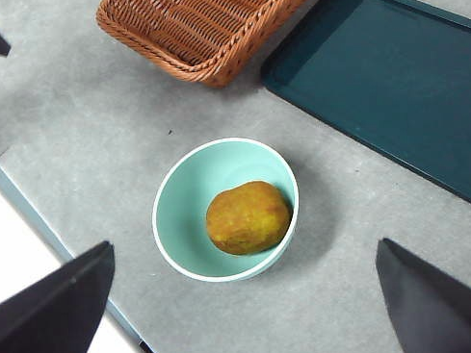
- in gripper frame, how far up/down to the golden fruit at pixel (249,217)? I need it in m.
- down: 0.10 meters
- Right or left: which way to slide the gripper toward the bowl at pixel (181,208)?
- left
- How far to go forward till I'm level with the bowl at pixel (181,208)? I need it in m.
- around 0.24 meters
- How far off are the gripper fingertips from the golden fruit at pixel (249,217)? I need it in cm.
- around 22 centimeters
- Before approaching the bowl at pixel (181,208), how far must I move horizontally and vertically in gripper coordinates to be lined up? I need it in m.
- left: 0.06 meters, then down: 0.12 meters
